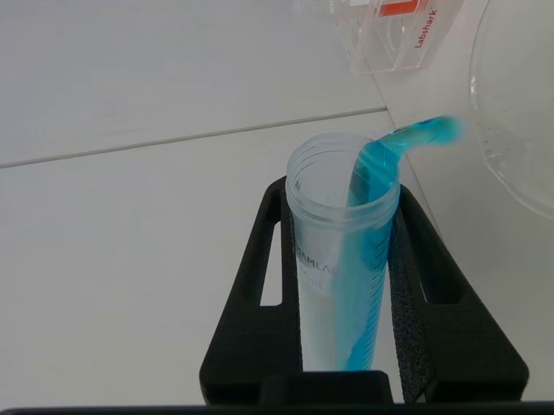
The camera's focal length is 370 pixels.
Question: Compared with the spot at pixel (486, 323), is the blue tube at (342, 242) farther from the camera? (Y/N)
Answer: Y

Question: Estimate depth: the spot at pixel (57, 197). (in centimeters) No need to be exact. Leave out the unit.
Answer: 38

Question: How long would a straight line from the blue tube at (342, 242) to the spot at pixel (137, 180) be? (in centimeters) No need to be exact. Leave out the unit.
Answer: 33

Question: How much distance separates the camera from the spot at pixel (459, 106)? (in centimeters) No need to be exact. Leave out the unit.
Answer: 31

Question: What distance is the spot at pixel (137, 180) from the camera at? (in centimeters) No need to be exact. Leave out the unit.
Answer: 39

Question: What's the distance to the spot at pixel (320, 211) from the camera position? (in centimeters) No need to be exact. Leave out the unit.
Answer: 10

